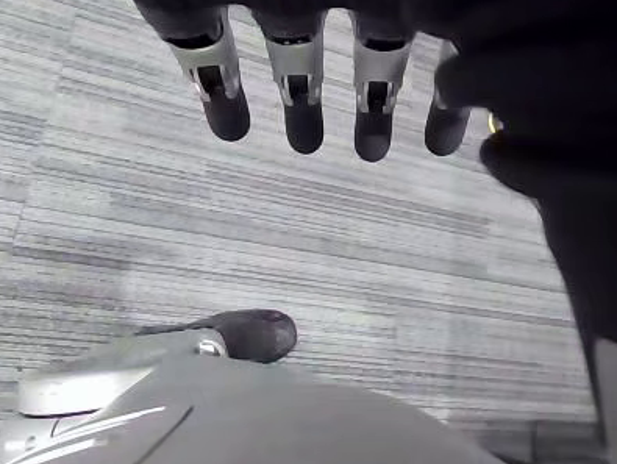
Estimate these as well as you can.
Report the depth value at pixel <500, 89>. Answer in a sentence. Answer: The camera is 6.4 cm from pixel <500, 89>.
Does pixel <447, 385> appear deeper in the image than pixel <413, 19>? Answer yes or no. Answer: yes
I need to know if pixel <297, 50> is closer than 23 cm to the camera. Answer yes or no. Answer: yes
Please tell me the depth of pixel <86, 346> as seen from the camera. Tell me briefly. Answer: Close to 52.2 cm.
